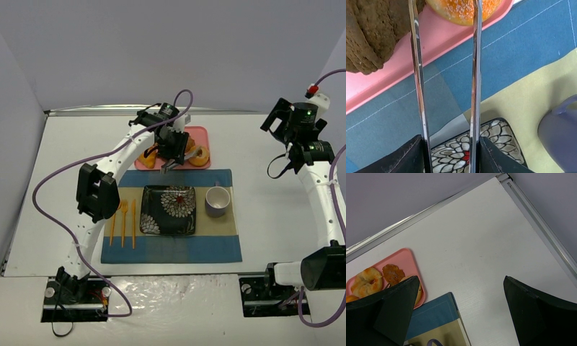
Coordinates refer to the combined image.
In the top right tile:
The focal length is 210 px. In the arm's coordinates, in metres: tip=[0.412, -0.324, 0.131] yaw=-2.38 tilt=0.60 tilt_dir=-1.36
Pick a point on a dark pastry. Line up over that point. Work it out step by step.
Dark pastry: pixel (348, 29)
Spot straight below the gripper: (425, 99)
Offset right in the picture ≈ -0.060 m
Offset up in the picture ≈ 0.071 m
Picture right, in the arm's axes = (cos(yaw), sin(yaw)) = (cos(-2.38), sin(-2.38)) = (-0.724, -0.690)
Picture up, in the arm's axes = (-sin(yaw), cos(yaw)) = (0.690, -0.724)
Move = offset right · picture right + offset up · picture up = -0.060 · (-0.724, -0.690) + 0.071 · (0.690, -0.724) = (0.092, -0.010) m
Target = tip + move = (0.412, -0.324) + (0.092, -0.010) = (0.504, -0.334) m
Distance to move = √(0.092² + (-0.010)²) = 0.093 m
Lined up already (within 0.02 m)? 0.093 ≥ 0.02, so no
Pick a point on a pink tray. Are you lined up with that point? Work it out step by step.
Pink tray: pixel (359, 89)
Spot straight below the gripper: (425, 99)
Offset right in the picture ≈ -0.065 m
Offset up in the picture ≈ 0.016 m
Picture right, in the arm's axes = (cos(yaw), sin(yaw)) = (cos(-2.38), sin(-2.38)) = (-0.724, -0.690)
Picture up, in the arm's axes = (-sin(yaw), cos(yaw)) = (0.690, -0.724)
Move = offset right · picture right + offset up · picture up = -0.065 · (-0.724, -0.690) + 0.016 · (0.690, -0.724) = (0.058, 0.033) m
Target = tip + move = (0.412, -0.324) + (0.058, 0.033) = (0.470, -0.291) m
Distance to move = √(0.058² + 0.033²) = 0.067 m
Lined up (within 0.02 m)? 0.067 ≥ 0.02, so no
